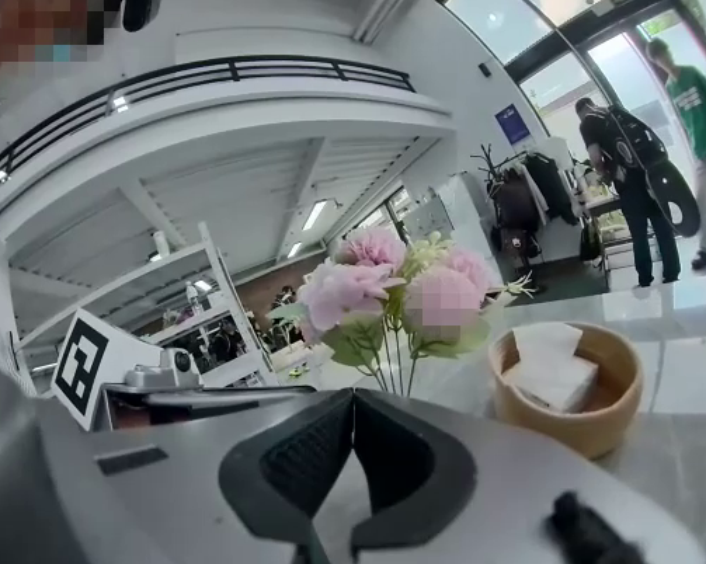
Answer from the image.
the spot at (170, 211)/the spot at (462, 159) farther from lens = spot at (462, 159)
the spot at (364, 244) depth from viewpoint (feet) = 0.5
distance from camera to the spot at (250, 184) (feet) = 8.2
the spot at (542, 237) depth (from camera) (feet) = 7.0
